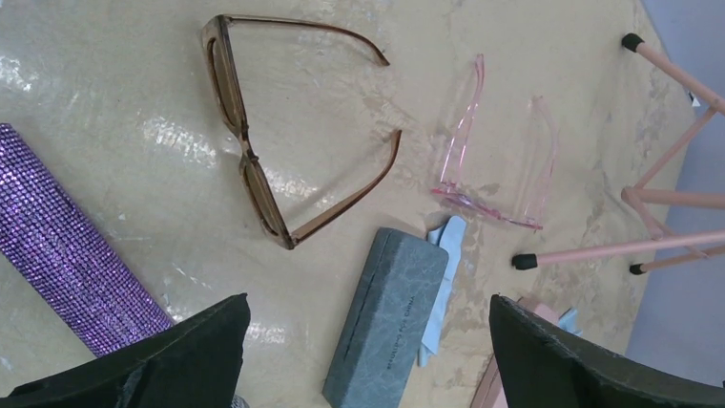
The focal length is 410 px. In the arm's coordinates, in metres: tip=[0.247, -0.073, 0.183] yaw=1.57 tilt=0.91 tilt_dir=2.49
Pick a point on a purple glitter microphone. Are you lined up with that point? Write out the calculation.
Purple glitter microphone: pixel (37, 226)
Spot straight below the gripper: (222, 233)
Error right in the picture ~ -0.095 m
Error up in the picture ~ 0.017 m
Picture right, in the arm's axes = (cos(yaw), sin(yaw)) = (cos(1.57), sin(1.57)) = (0.001, 1.000)
Picture up, in the arm's axes = (-sin(yaw), cos(yaw)) = (-1.000, 0.001)
Move = error right * picture right + error up * picture up = -0.095 * (0.001, 1.000) + 0.017 * (-1.000, 0.001) = (-0.017, -0.095) m
New position = tip + move = (0.247, -0.073) + (-0.017, -0.095) = (0.230, -0.168) m
Length of the move = sqrt((-0.017)**2 + (-0.095)**2) = 0.097 m
Lined up (within 0.02 m)? 0.097 >= 0.02, so no
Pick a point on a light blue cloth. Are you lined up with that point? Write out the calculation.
Light blue cloth: pixel (447, 236)
Spot straight below the gripper: (222, 233)
Error right in the picture ~ 0.213 m
Error up in the picture ~ -0.022 m
Picture right, in the arm's axes = (cos(yaw), sin(yaw)) = (cos(1.57), sin(1.57)) = (0.001, 1.000)
Picture up, in the arm's axes = (-sin(yaw), cos(yaw)) = (-1.000, 0.001)
Move = error right * picture right + error up * picture up = 0.213 * (0.001, 1.000) + (-0.022) * (-1.000, 0.001) = (0.022, 0.213) m
New position = tip + move = (0.247, -0.073) + (0.022, 0.213) = (0.269, 0.140) m
Length of the move = sqrt(0.022**2 + 0.213**2) = 0.214 m
Lined up (within 0.02 m)? 0.214 >= 0.02, so no
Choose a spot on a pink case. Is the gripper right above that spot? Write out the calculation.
Pink case: pixel (489, 405)
Spot straight below the gripper: (222, 233)
Error right in the picture ~ 0.302 m
Error up in the picture ~ -0.243 m
Picture right, in the arm's axes = (cos(yaw), sin(yaw)) = (cos(1.57), sin(1.57)) = (0.001, 1.000)
Picture up, in the arm's axes = (-sin(yaw), cos(yaw)) = (-1.000, 0.001)
Move = error right * picture right + error up * picture up = 0.302 * (0.001, 1.000) + (-0.243) * (-1.000, 0.001) = (0.243, 0.302) m
New position = tip + move = (0.247, -0.073) + (0.243, 0.302) = (0.490, 0.229) m
Length of the move = sqrt(0.243**2 + 0.302**2) = 0.388 m
Lined up (within 0.02 m)? 0.388 >= 0.02, so no
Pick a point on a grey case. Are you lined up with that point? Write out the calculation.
Grey case: pixel (405, 265)
Spot straight below the gripper: (222, 233)
Error right in the picture ~ 0.138 m
Error up in the picture ~ -0.036 m
Picture right, in the arm's axes = (cos(yaw), sin(yaw)) = (cos(1.57), sin(1.57)) = (0.001, 1.000)
Picture up, in the arm's axes = (-sin(yaw), cos(yaw)) = (-1.000, 0.001)
Move = error right * picture right + error up * picture up = 0.138 * (0.001, 1.000) + (-0.036) * (-1.000, 0.001) = (0.036, 0.138) m
New position = tip + move = (0.247, -0.073) + (0.036, 0.138) = (0.283, 0.065) m
Length of the move = sqrt(0.036**2 + 0.138**2) = 0.143 m
Lined up (within 0.02 m)? 0.143 >= 0.02, so no
